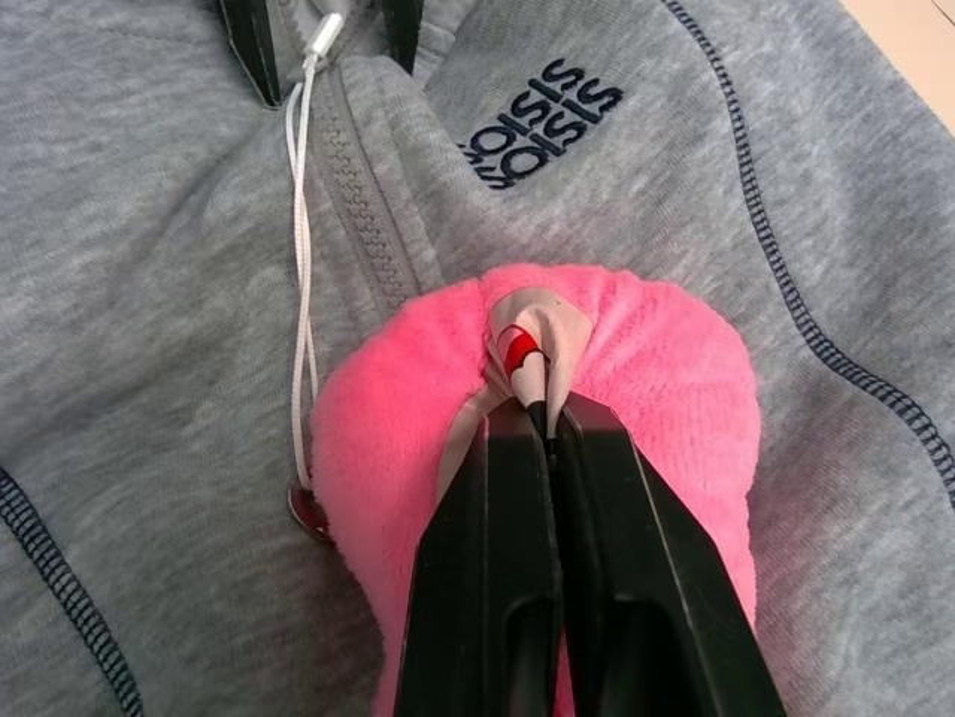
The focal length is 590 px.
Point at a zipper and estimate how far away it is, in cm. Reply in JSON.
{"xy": [355, 194], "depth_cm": 13.7}
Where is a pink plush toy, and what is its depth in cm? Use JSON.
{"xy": [648, 351], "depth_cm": 10.4}
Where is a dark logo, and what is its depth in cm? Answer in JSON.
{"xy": [552, 115], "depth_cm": 14.6}
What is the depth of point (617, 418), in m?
0.084
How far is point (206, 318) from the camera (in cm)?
12.7
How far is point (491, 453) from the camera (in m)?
0.073
